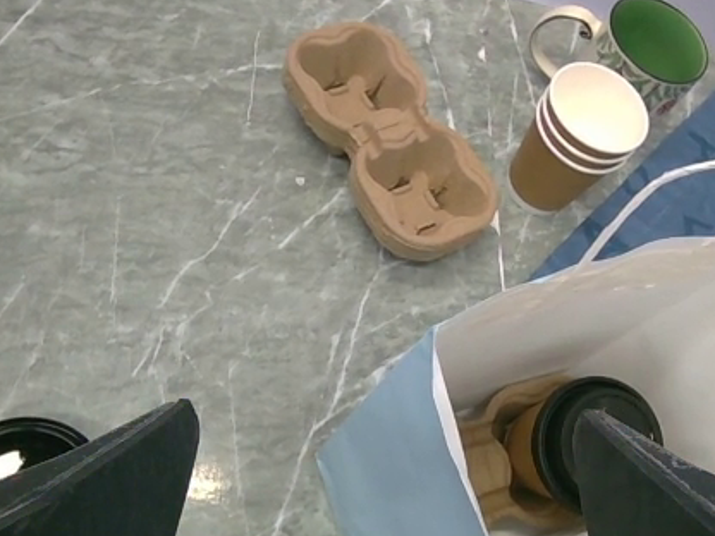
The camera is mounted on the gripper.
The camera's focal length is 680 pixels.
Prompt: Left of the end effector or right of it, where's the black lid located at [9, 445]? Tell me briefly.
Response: Left, I think.

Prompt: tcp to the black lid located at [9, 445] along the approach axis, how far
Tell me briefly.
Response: About 12.0 cm along the axis.

